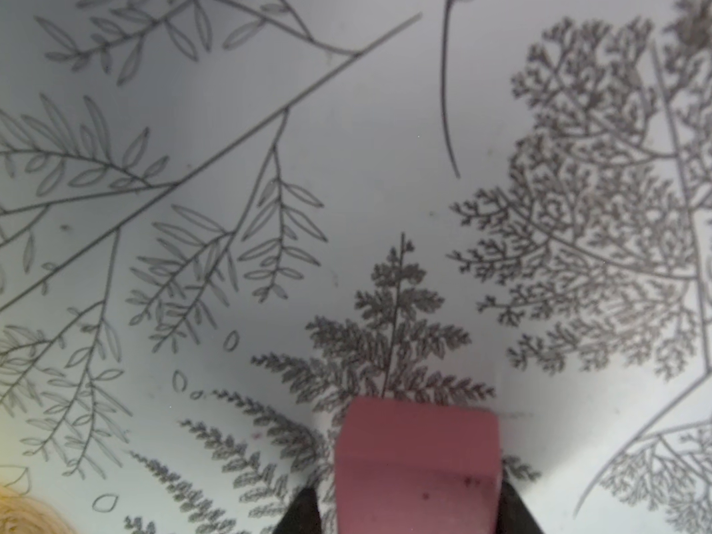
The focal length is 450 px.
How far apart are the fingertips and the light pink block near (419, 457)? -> 0.021 m.
